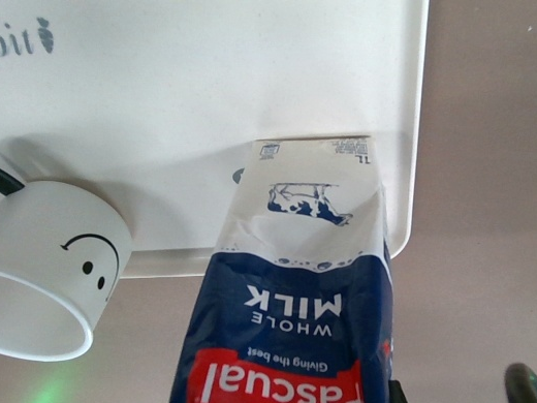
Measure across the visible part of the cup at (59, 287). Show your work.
Physical span ≈ 11.8 cm
Endpoints: (59, 183), (59, 360)
Span in pixels = 360 − 183 = 177 px
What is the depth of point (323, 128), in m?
0.237
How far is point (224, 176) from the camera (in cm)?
26.4
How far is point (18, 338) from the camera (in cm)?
26.4
